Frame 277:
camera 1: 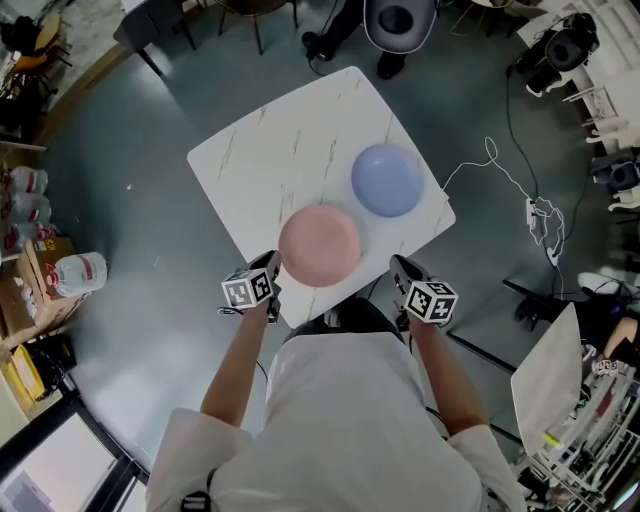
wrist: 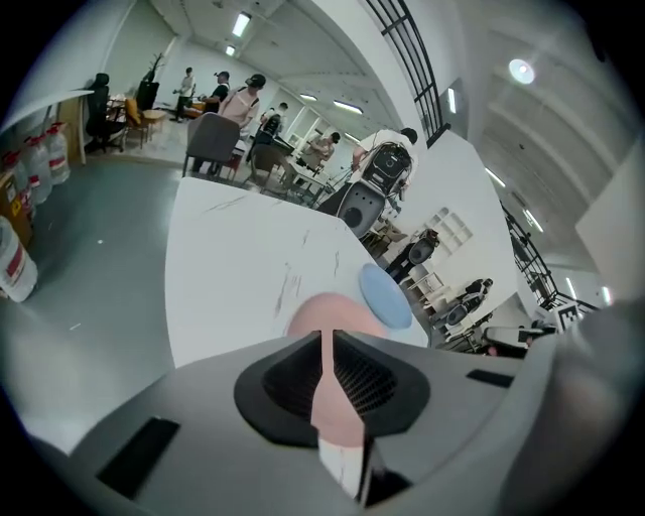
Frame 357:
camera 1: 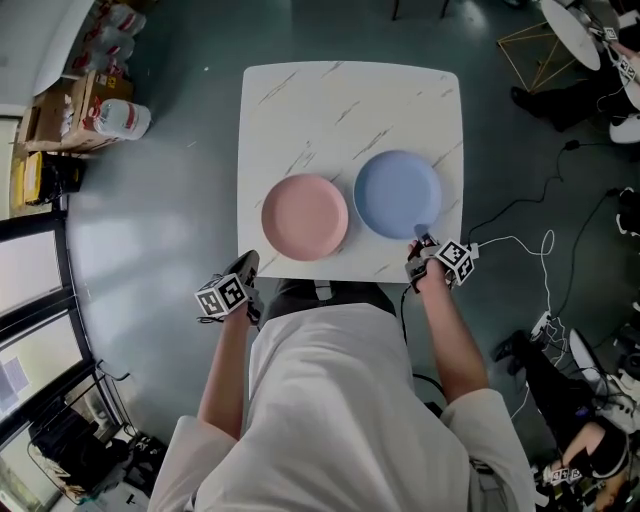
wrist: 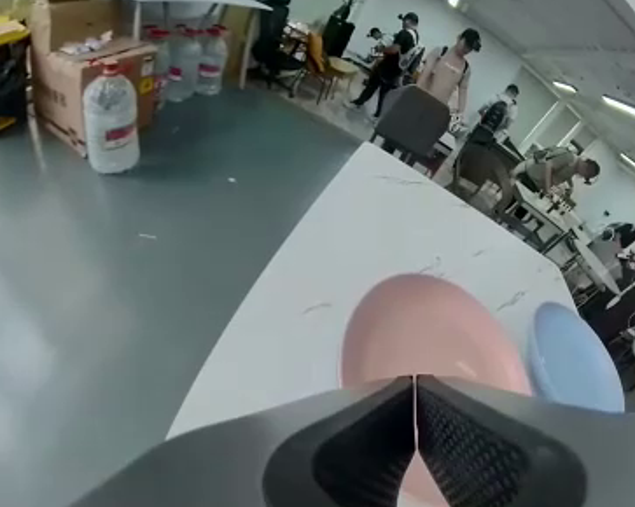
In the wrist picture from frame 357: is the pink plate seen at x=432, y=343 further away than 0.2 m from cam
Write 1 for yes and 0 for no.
1
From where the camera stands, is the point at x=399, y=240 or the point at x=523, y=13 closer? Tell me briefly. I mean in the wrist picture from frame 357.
The point at x=399, y=240, by the look of it.
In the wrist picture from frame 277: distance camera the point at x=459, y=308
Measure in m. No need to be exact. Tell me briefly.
2.51 m from the camera.
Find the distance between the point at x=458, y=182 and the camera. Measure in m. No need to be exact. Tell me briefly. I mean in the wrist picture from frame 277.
2.70 m from the camera.
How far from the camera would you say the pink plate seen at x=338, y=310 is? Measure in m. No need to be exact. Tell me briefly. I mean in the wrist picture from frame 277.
Looks like 0.29 m.
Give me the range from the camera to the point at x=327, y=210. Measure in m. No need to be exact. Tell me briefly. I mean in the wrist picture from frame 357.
Approximately 0.40 m.
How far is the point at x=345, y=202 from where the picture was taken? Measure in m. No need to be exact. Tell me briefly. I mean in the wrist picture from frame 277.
Somewhere near 1.20 m.
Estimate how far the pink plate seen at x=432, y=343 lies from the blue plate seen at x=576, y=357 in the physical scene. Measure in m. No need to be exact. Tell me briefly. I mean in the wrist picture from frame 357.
About 0.35 m apart.
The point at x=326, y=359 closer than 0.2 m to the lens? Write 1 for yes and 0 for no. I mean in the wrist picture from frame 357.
0
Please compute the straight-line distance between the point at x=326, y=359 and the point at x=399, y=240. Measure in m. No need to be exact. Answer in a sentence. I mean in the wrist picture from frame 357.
It comes to 0.24 m.
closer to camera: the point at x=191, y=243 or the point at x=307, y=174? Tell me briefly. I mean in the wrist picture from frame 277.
The point at x=191, y=243, it seems.
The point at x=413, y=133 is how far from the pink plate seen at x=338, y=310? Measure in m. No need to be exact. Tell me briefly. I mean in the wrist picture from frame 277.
~1.69 m
